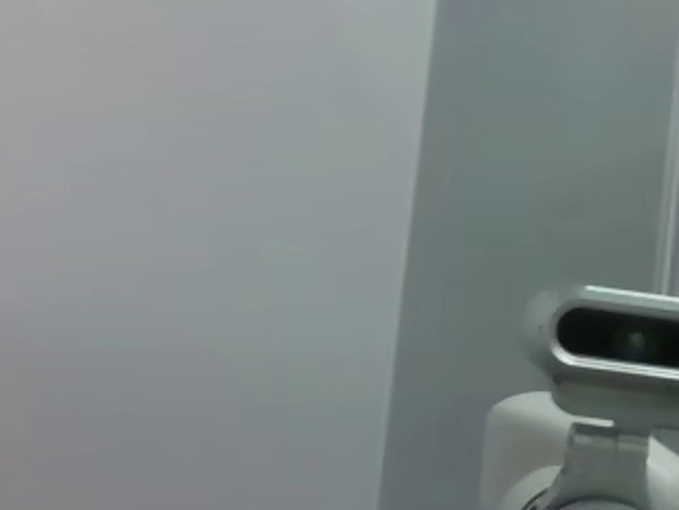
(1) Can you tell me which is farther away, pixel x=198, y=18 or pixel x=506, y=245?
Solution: pixel x=506, y=245
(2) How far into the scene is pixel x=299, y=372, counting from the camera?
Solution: about 868 mm
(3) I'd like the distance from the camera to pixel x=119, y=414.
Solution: about 861 mm
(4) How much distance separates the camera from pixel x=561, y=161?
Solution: about 1480 mm
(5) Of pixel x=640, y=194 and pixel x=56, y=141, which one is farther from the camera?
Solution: pixel x=640, y=194
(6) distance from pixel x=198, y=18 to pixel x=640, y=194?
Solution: about 702 mm
